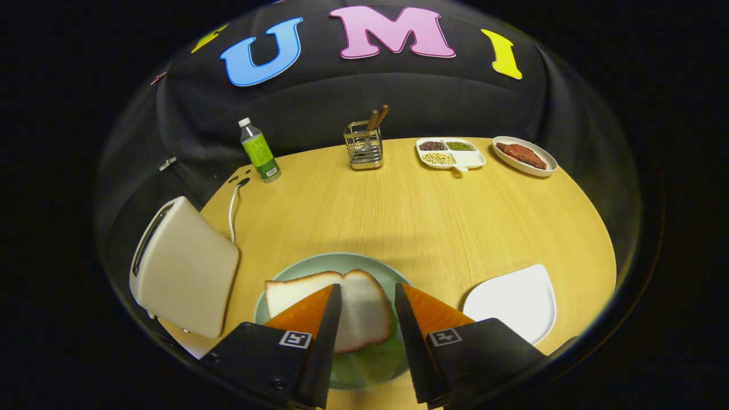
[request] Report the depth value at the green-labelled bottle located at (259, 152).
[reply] 40.6 centimeters
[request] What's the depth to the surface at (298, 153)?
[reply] 62.3 centimeters
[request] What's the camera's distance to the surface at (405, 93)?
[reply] 45.6 centimeters
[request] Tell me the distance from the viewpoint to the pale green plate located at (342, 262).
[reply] 21.6 centimeters
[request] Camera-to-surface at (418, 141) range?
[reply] 46.8 centimeters
